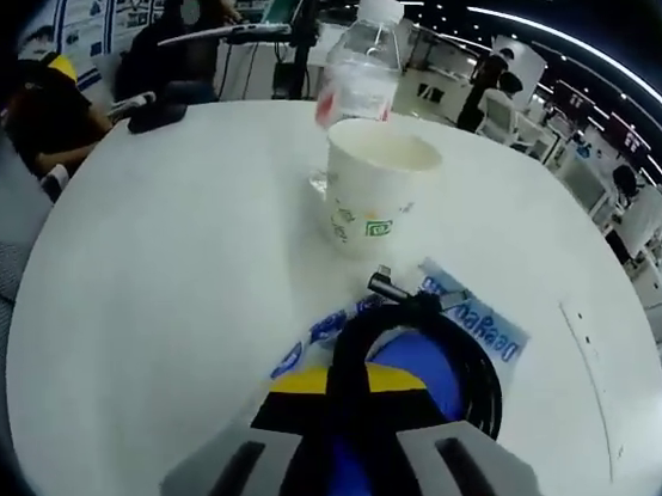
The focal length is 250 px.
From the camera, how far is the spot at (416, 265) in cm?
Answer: 19 cm
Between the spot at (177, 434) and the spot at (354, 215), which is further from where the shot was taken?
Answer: the spot at (354, 215)
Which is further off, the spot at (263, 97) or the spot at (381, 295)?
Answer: the spot at (263, 97)
